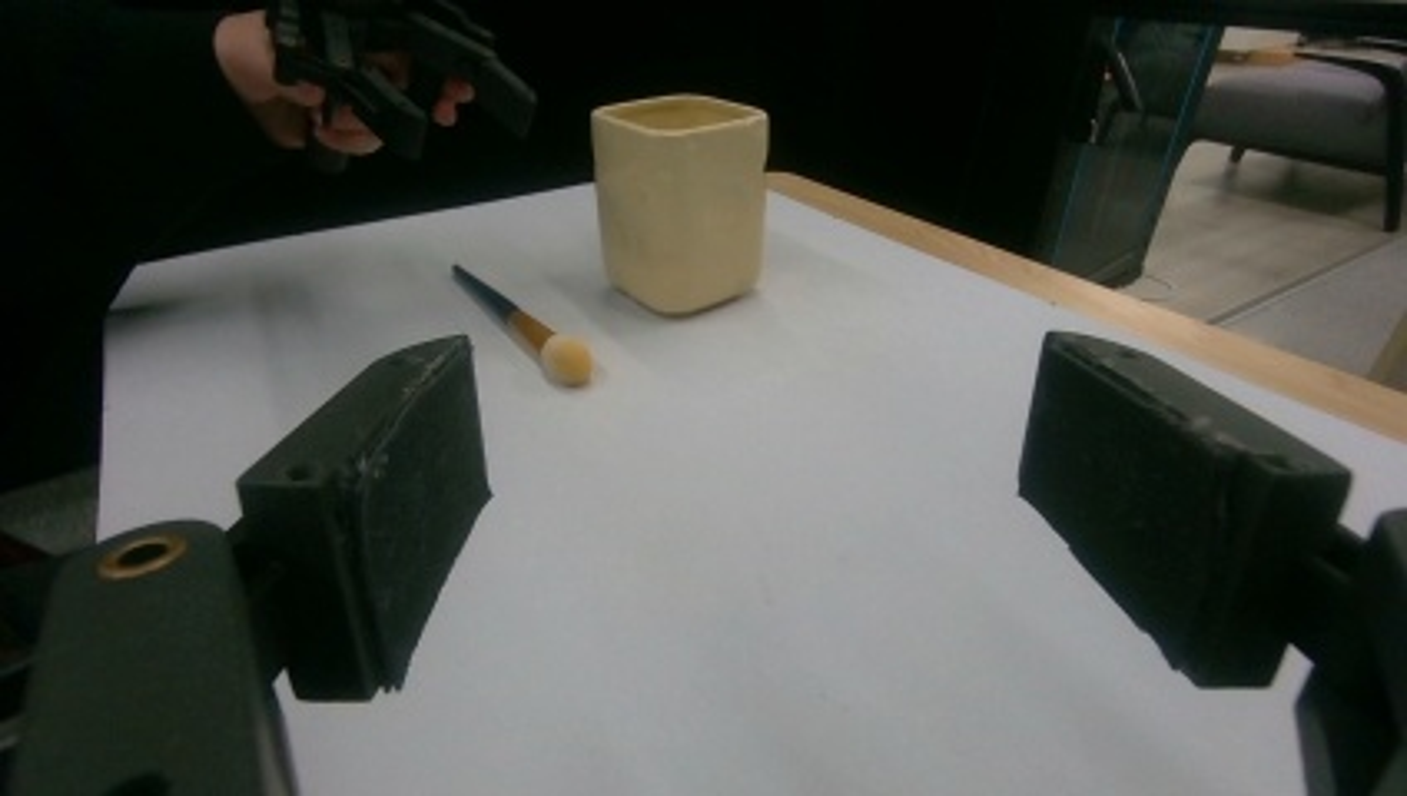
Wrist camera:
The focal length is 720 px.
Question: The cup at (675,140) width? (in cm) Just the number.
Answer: 9.8

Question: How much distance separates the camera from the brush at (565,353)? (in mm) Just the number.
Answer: 372

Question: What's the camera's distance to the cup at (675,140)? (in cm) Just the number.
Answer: 37.5

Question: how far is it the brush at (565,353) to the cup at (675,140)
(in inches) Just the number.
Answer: 4.9

